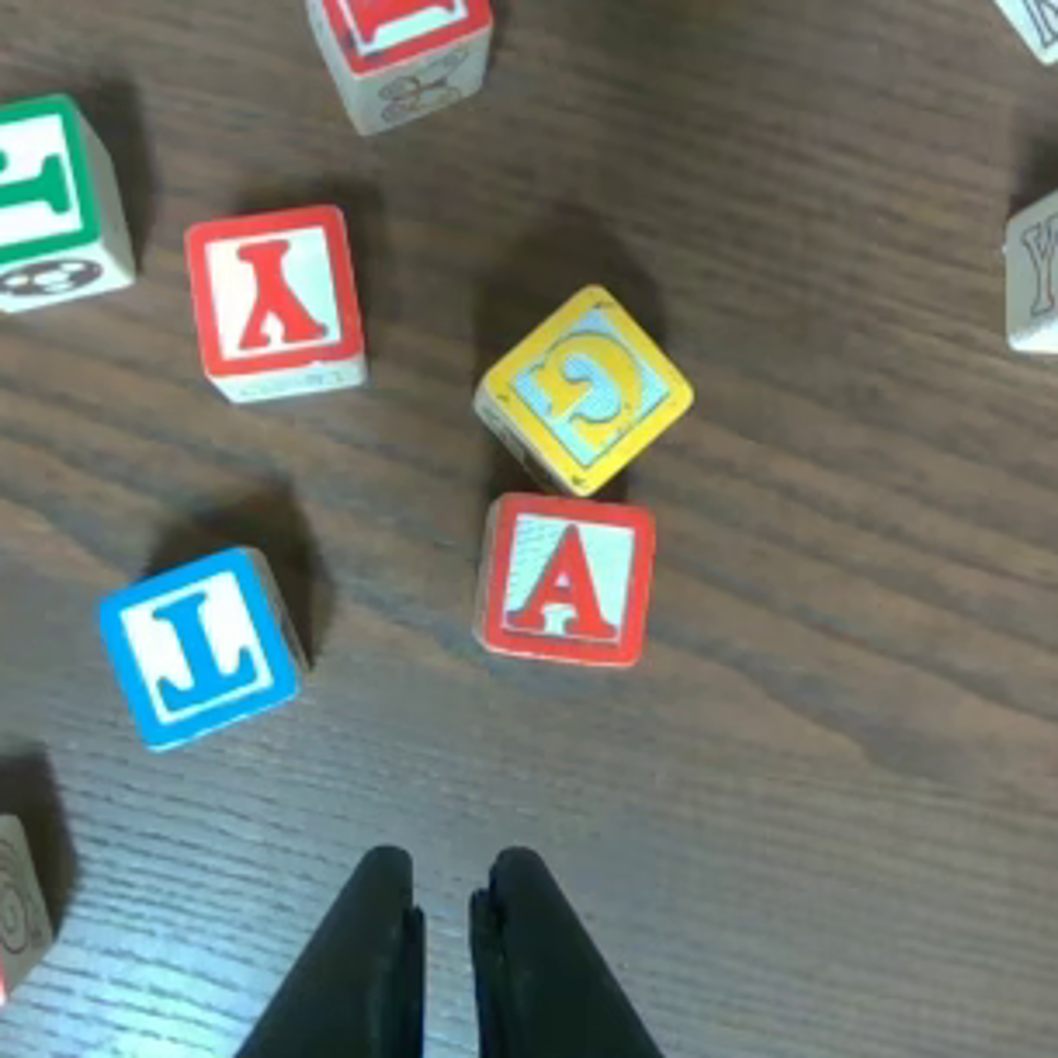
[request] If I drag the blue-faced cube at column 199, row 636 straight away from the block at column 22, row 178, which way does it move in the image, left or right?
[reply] right
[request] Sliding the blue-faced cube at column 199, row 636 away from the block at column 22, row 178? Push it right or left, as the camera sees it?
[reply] right
